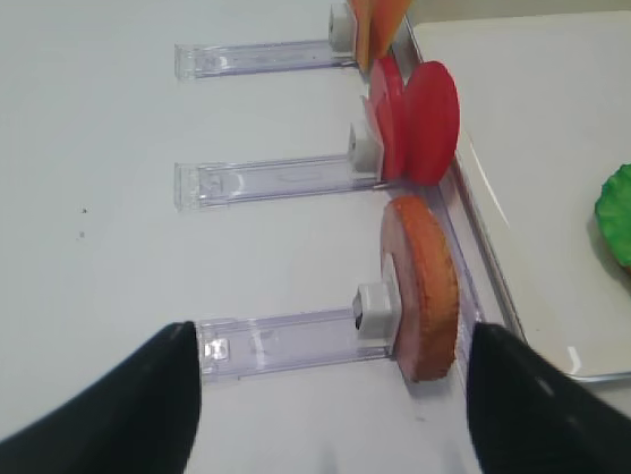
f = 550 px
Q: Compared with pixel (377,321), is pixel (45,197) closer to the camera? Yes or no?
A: No
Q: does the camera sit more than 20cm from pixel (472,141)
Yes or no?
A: Yes
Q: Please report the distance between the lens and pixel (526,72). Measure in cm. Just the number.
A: 46.7
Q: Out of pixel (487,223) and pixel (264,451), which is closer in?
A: pixel (264,451)
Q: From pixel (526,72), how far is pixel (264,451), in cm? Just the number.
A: 36.8
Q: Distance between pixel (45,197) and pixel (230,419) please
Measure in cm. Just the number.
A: 20.7
